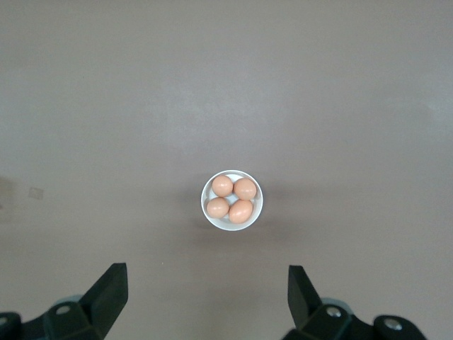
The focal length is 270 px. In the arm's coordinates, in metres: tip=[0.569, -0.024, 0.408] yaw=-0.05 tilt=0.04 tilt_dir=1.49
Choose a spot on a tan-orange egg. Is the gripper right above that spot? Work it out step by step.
Tan-orange egg: at (222, 184)
Going straight down, the gripper lands at: (220, 188)
Gap right in the image ≈ 0.004 m
Gap up in the image ≈ 0.008 m
Image right, in the arm's axes = (cos(yaw), sin(yaw)) = (cos(-0.05), sin(-0.05)) = (0.999, -0.050)
Image up, in the arm's axes = (-sin(yaw), cos(yaw)) = (0.050, 0.999)
Move = gap right × image right + gap up × image up = 0.004 × (0.999, -0.050) + 0.008 × (0.050, 0.999) = (0.004, 0.008) m
New position = tip + move = (0.569, -0.024) + (0.004, 0.008) = (0.573, -0.016) m
Distance to move = √(0.004² + 0.008²) = 0.009 m
Lined up (within 0.02 m)? 0.009 < 0.02, so yes
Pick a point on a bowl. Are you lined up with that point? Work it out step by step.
Bowl: at (222, 223)
Going straight down, the gripper lands at: (220, 188)
Gap right in the image ≈ 0.003 m
Gap up in the image ≈ -0.071 m
Image right, in the arm's axes = (cos(yaw), sin(yaw)) = (cos(-0.05), sin(-0.05)) = (0.999, -0.050)
Image up, in the arm's axes = (-sin(yaw), cos(yaw)) = (0.050, 0.999)
Move = gap right × image right + gap up × image up = 0.003 × (0.999, -0.050) + (-0.071) × (0.050, 0.999) = (-0.001, -0.071) m
New position = tip + move = (0.569, -0.024) + (-0.001, -0.071) = (0.568, -0.095) m
Distance to move = √((-0.001)² + (-0.071)²) = 0.071 m
Lined up (within 0.02 m)? 0.071 ≥ 0.02, so no
